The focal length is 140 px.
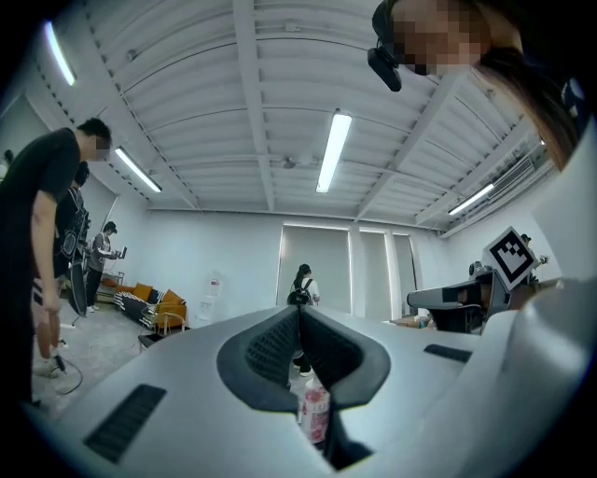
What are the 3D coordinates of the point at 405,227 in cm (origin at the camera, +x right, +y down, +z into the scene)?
(326.7, -33.4, 372.8)

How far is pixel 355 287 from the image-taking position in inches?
120.02

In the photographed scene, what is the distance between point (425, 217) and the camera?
307.4 centimetres

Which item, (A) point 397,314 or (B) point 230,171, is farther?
(A) point 397,314

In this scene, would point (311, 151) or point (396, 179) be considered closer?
point (311, 151)

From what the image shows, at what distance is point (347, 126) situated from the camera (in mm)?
1203

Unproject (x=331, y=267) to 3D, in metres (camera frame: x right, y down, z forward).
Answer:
(0.770, 0.691, 3.232)

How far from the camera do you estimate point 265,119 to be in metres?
1.48

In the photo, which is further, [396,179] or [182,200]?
[182,200]

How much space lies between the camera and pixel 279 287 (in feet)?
9.72

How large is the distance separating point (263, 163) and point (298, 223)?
70.73 inches

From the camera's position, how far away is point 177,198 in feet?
10.26

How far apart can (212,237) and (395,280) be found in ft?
15.49

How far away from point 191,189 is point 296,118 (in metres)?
2.89

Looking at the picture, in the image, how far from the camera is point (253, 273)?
2983 mm

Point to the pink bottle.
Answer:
(314, 412)

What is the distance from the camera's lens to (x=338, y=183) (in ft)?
8.56

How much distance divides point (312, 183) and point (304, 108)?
4.628ft
